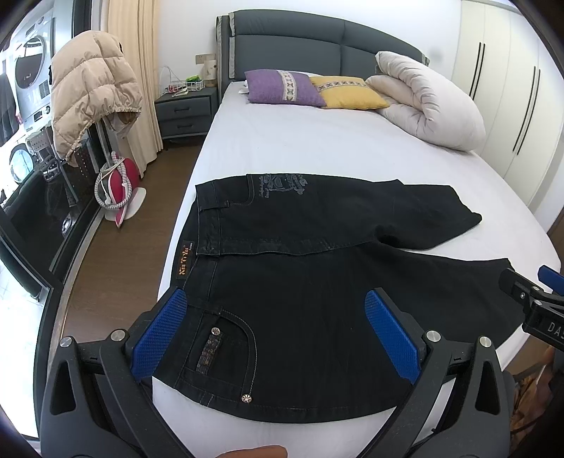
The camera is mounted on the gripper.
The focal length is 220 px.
Of the spot at 323,250 and the spot at 328,285, the more distant from the viewpoint is the spot at 323,250.
The spot at 390,117 sits 1058mm from the camera.
As for the spot at 439,84 and the spot at 418,217, the farther away is the spot at 439,84.
From the camera's viewpoint, the farther of the spot at 185,155 and the spot at 400,163 is the spot at 185,155.
distance from the spot at 400,163 to the spot at 328,285 is roughly 624mm
